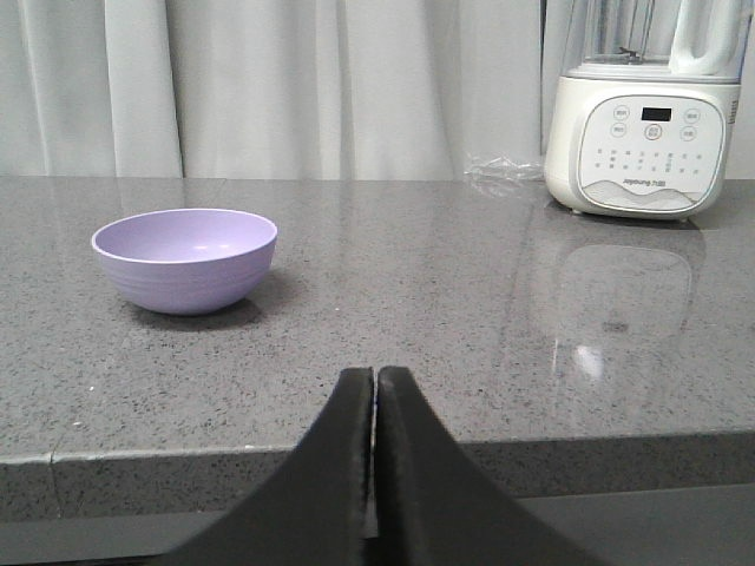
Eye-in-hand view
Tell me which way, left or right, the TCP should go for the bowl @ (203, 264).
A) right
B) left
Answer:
B)
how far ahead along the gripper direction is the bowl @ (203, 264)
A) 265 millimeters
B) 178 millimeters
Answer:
A)
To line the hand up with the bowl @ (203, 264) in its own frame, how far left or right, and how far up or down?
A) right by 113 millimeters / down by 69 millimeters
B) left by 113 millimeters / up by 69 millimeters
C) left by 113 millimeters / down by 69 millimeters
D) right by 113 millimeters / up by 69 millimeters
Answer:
C)
